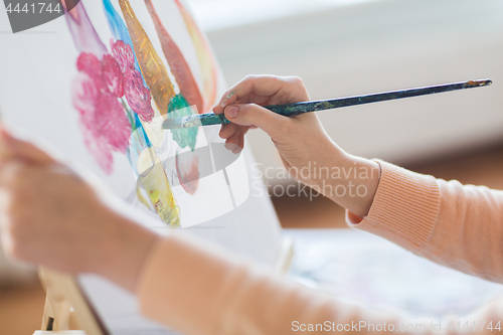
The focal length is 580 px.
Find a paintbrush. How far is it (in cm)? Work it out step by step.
Location: (325, 104)
Edges: (162, 125), (491, 82)
Span in the image = √((491 − 162)² + (125 − 82)²) = 332 px
Actual span ≈ 27.0 cm
Distance from the camera = focal length × actual span ÷ span in the image = 580 × 27.0 ÷ 332 = 47.2 cm
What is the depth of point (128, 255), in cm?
32.3
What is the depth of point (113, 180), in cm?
40.8
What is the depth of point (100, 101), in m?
0.407
